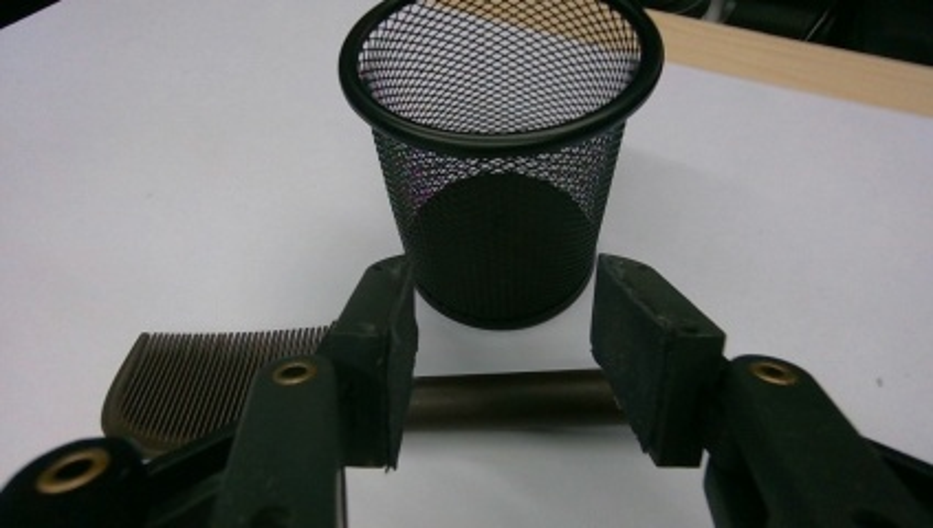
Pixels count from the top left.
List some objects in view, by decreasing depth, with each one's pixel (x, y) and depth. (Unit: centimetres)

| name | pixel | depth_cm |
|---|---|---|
| black mesh pen holder | [496, 124] | 18.8 |
| dark brown comb | [170, 390] | 17.9 |

